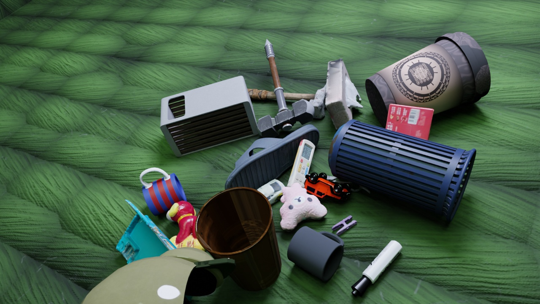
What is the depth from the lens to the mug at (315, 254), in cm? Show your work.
Edge pixels: (292, 238), (339, 266)
Physical size parallel to the image plane ≈ 10.2 cm
Size in pixels = √((339 - 292)² + (266 - 238)²) = 55 px
Focal length ≈ 390 px
Depth = focal length · physical size / size in pixels = 390 · 10.2 / 55 = 72.3 cm
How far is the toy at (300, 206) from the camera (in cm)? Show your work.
Edge pixels: (294, 182), (294, 228)
Physical size parallel to the image plane ≈ 9.5 cm
Size in pixels = 228 - 182 = 46 px
Depth = focal length · physical size / size in pixels = 390 · 9.5 / 46 = 80.5 cm
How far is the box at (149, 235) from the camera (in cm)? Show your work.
Edge pixels: (125, 199), (172, 249)
Physical size parallel to the image plane ≈ 13.4 cm
Size in pixels = √((172 - 125)² + (249 - 199)²) = 69 px
Depth = focal length · physical size / size in pixels = 390 · 13.4 / 69 = 75.7 cm
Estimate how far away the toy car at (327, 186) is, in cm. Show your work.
Edge pixels: (304, 184), (350, 188)
Physical size parallel to the image plane ≈ 9.7 cm
Size in pixels = √((350 - 304)² + (188 - 184)²) = 46 px
Depth = focal length · physical size / size in pixels = 390 · 9.7 / 46 = 82.2 cm
